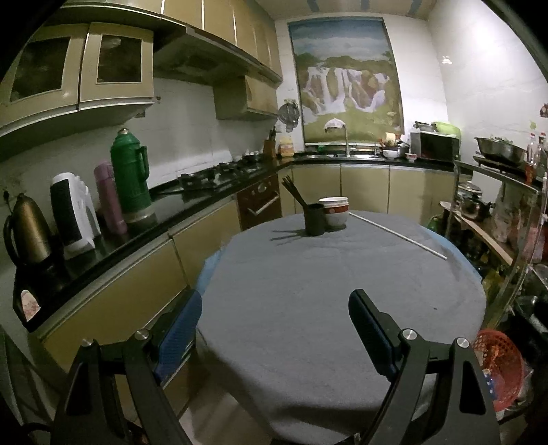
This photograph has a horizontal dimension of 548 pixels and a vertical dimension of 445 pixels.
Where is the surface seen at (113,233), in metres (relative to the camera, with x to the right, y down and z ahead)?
(-0.494, -0.006, 0.514)

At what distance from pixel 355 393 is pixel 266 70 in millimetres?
2208

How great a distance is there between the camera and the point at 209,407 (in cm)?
69.4

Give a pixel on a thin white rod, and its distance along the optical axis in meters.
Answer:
(397, 234), 0.697 meters

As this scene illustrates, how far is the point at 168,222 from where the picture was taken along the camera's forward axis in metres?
0.615

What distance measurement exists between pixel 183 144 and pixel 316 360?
4.912 feet

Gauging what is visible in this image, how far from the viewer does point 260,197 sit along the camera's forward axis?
123.6 cm

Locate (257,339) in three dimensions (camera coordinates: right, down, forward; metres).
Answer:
(-0.033, 0.206, 0.381)

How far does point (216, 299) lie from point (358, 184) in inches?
61.03

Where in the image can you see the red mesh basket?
(499,369)

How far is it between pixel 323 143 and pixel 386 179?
2.914 ft

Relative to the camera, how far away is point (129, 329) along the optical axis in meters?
0.463

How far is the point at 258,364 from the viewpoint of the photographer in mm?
325

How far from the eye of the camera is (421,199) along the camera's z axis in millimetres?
1473

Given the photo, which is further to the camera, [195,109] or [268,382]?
[195,109]

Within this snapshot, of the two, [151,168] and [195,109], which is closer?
[151,168]

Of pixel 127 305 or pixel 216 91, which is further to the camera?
pixel 216 91

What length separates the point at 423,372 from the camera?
46 millimetres

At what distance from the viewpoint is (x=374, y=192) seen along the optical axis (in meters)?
1.622
